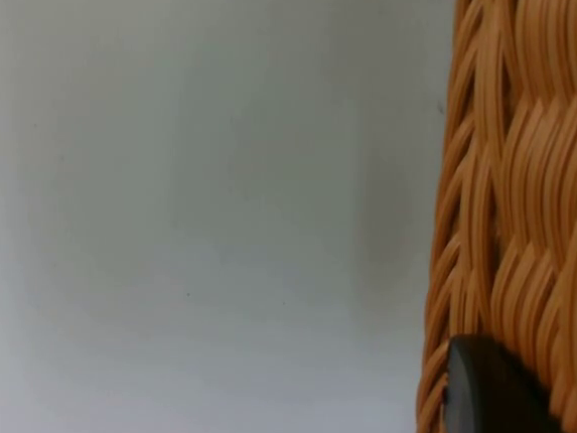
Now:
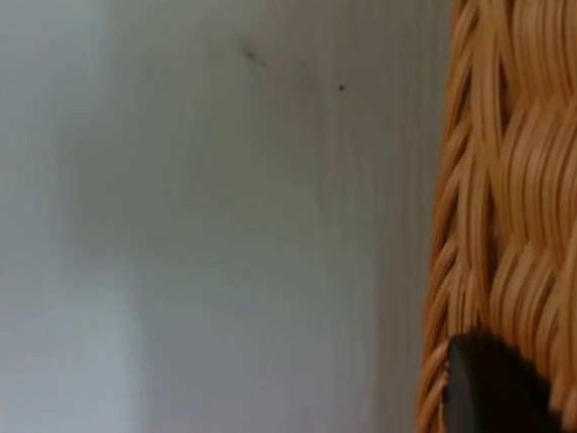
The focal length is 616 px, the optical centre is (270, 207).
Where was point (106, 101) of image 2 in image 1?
[371, 128]
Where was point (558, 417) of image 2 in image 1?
on the gripper
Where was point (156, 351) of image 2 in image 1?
[362, 261]
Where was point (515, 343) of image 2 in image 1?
moved
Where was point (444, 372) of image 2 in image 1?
on the gripper
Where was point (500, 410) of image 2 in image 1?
on the gripper
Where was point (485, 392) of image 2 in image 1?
on the gripper
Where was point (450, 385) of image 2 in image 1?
on the gripper
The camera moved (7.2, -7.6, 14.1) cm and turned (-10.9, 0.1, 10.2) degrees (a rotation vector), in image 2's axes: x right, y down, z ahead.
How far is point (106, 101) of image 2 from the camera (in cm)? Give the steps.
Same point in image 1: (371, 128)
Lens distortion: small
Corrected for the turn = (371, 128) rotated by (10.9, -0.1, -10.2) degrees = (348, -13)
Parallax in x = 348 - 106 = 242 px
Pixels from centre = 348 - 270 = 78 px
Depth = (focal length · move right - pixels from centre · move ahead) / parallax = (616 · 7.2 - 78 · 14.1) / 242 = (4435.2 - 1099.8) / 242 = 3335.4 / 242 = 13.8 cm
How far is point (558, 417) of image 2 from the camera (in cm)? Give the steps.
Same point in image 1: it moves with the camera, so can't triangulate
Depth ≈ 10.9 cm
